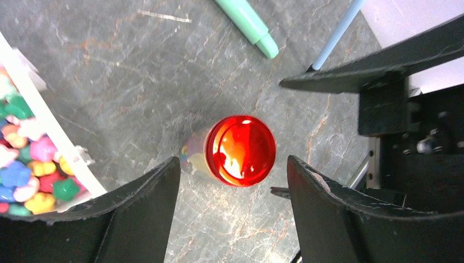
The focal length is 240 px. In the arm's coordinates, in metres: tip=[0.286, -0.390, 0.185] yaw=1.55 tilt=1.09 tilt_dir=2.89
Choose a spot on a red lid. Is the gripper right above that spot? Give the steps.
Red lid: at (241, 143)
Where the gripper would land: (211, 163)
Gap right in the picture ≈ 0.024 m
Gap up in the picture ≈ 0.016 m
Picture right, in the arm's axes = (cos(yaw), sin(yaw)) = (cos(1.55), sin(1.55)) = (0.021, 1.000)
Picture up, in the arm's axes = (-sin(yaw), cos(yaw)) = (-1.000, 0.021)
Move = gap right × picture right + gap up × picture up = 0.024 × (0.021, 1.000) + 0.016 × (-1.000, 0.021) = (-0.015, 0.024) m
New position = tip + move = (0.286, -0.390) + (-0.015, 0.024) = (0.271, -0.366) m
Length of the move = √((-0.015)² + 0.024²) = 0.028 m
Lined up (within 0.02 m)? 0.028 ≥ 0.02, so no
